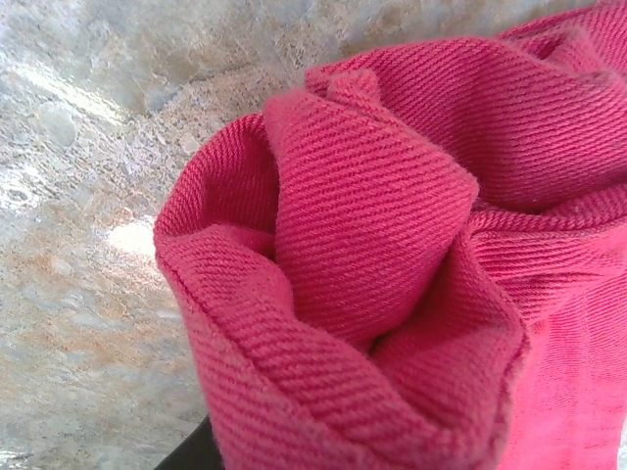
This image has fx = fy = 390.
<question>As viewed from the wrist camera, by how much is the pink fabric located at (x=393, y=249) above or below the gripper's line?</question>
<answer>0.040 meters up</answer>
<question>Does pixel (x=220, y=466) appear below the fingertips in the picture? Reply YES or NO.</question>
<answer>YES</answer>
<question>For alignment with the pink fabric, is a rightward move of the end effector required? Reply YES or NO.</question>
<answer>YES</answer>
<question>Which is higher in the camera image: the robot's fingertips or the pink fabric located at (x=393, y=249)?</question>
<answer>the pink fabric located at (x=393, y=249)</answer>
